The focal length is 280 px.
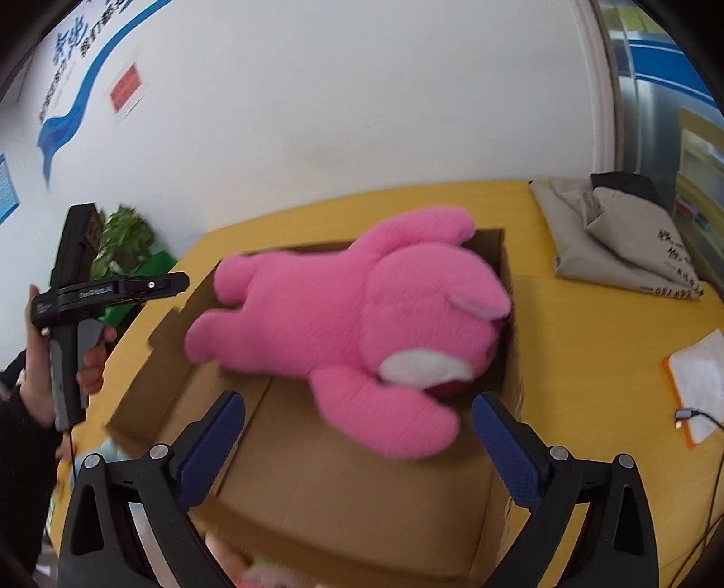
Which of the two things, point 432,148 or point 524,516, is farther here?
point 432,148

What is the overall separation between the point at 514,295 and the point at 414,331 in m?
0.195

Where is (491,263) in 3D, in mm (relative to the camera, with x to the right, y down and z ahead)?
(152, -57, 293)

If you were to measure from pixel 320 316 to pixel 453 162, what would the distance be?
1.898 feet

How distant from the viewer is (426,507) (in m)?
0.177

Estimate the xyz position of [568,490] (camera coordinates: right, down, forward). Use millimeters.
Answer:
(56, 48, 47)

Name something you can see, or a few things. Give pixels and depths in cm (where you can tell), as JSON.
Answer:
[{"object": "box", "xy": [362, 489], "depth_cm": 20.1}, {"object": "bear", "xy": [362, 326], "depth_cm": 21.7}, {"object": "folded grey bag", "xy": [620, 235]}, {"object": "cable", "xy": [687, 414]}, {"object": "green plant", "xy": [122, 244]}]

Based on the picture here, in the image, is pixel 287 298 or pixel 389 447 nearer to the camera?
pixel 389 447

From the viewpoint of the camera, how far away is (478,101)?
1.485 ft

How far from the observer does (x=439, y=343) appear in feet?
0.642

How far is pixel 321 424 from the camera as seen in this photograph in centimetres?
25.2

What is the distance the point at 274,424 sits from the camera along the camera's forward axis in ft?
0.860

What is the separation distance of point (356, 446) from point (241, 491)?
0.127 meters

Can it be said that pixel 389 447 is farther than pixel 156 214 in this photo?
No

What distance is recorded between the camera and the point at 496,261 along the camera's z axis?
0.952 feet

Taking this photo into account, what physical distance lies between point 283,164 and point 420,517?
81.1 centimetres

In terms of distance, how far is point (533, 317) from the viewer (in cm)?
28.1

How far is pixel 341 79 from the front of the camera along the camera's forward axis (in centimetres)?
48.4
